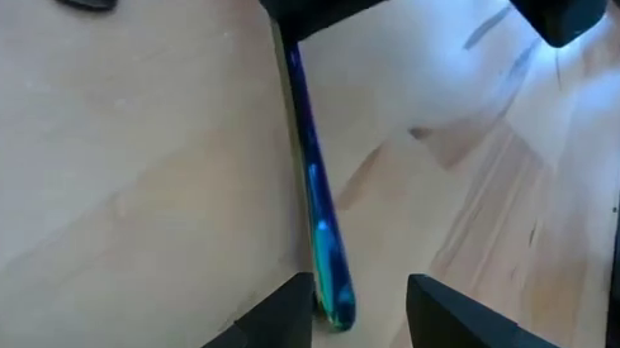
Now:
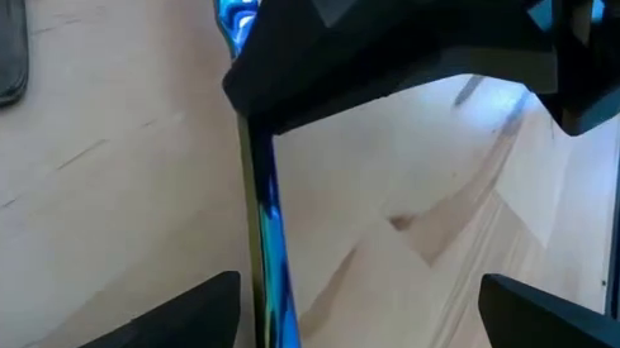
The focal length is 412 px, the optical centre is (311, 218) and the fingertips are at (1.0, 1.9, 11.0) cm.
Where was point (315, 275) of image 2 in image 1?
[347, 163]
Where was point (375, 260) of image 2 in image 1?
[398, 160]
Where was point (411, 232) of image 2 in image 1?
[429, 141]
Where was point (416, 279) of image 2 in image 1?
[435, 179]
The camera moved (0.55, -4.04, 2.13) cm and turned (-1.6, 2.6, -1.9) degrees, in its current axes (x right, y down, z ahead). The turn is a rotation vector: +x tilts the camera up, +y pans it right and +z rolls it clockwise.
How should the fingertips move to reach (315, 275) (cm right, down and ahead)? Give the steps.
In image 1: (347, 163)
Lens distortion: small
Corrected for the turn = (347, 163) rotated by (1.6, -2.6, 1.9) degrees = (330, 152)
Disparity in y = 152 - 275 = -123 px
Pixels from centre = 152 - 218 = -66 px
Depth = (focal length · move down - pixels from centre · move ahead) / disparity = (412 · (-4.04) - (-66) · 2.13) / (-123) = (-1664.48 - (-140.58)) / (-123) = -1523.9 / (-123) = 12.4 cm
Right of the camera = (x - centre x) · depth / focal length = (315 - 311) · 12.4 / 412 = 0.1 cm
Down from the camera = (y - centre y) · depth / focal length = (275 - 218) · 12.4 / 412 = 1.7 cm
From the fingertips = (right, down, depth) - fingertips = (0.1, 1.7, 12.4) - (1.0, 1.9, 11.0) = (-0.9, -0.2, 1.4) cm
Between the fingers? maybe
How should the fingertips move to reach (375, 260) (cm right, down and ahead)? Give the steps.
In image 1: (398, 160)
Lens distortion: small
Corrected for the turn = (398, 160) rotated by (1.6, -2.6, 1.9) degrees = (381, 151)
Disparity in y = 151 - 260 = -109 px
Pixels from centre = 151 - 218 = -67 px
Depth = (focal length · move down - pixels from centre · move ahead) / disparity = (412 · (-4.04) - (-67) · 2.13) / (-109) = (-1664.48 - (-142.71)) / (-109) = -1521.77 / (-109) = 14.0 cm
Right of the camera = (x - centre x) · depth / focal length = (375 - 311) · 14.0 / 412 = 2.2 cm
Down from the camera = (y - centre y) · depth / focal length = (260 - 218) · 14.0 / 412 = 1.4 cm
From the fingertips = (right, down, depth) - fingertips = (2.2, 1.4, 14.0) - (1.0, 1.9, 11.0) = (1.2, -0.5, 3.0) cm
Between the fingers? no
